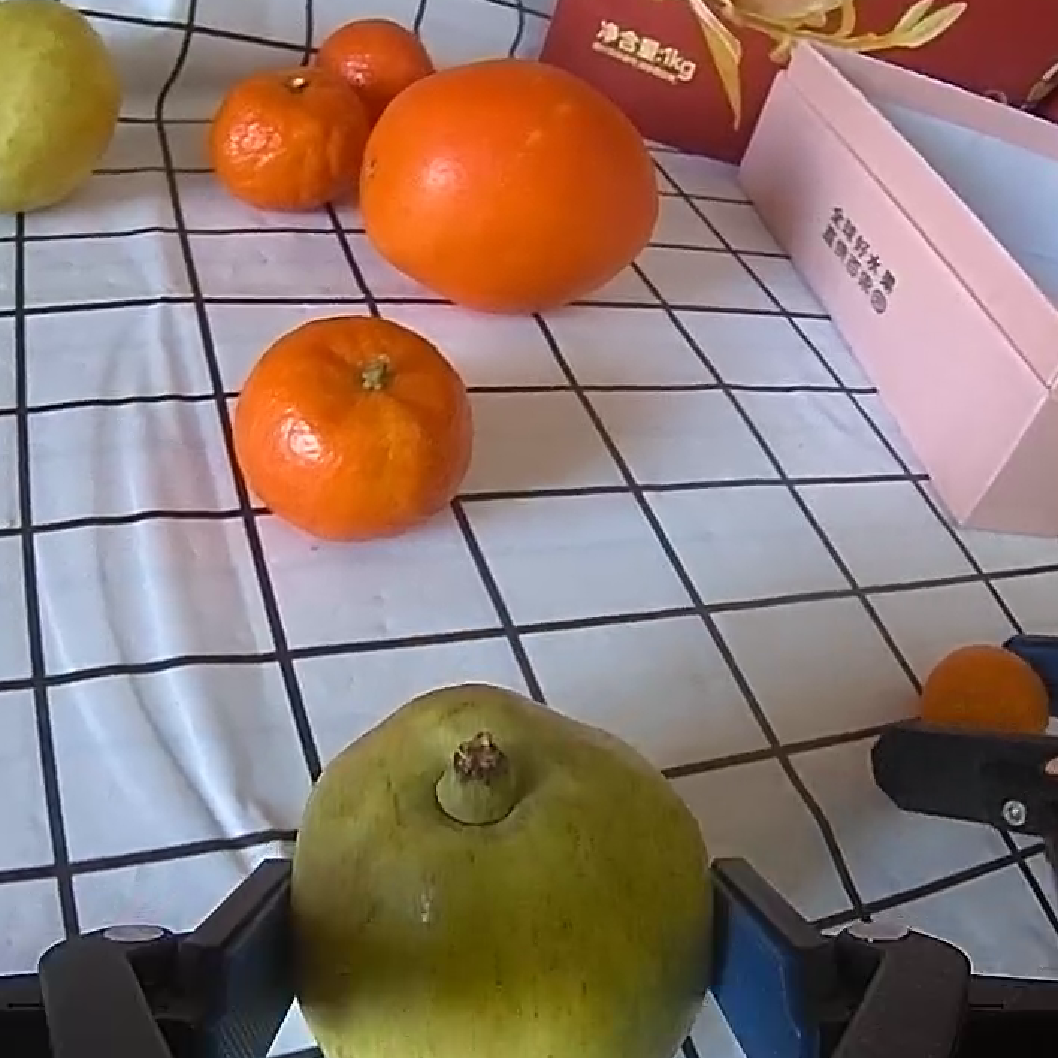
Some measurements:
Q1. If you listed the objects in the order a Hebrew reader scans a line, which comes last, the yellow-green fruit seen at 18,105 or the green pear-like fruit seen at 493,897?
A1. the yellow-green fruit

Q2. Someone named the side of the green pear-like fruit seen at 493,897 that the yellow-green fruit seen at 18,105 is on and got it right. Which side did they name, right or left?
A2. left

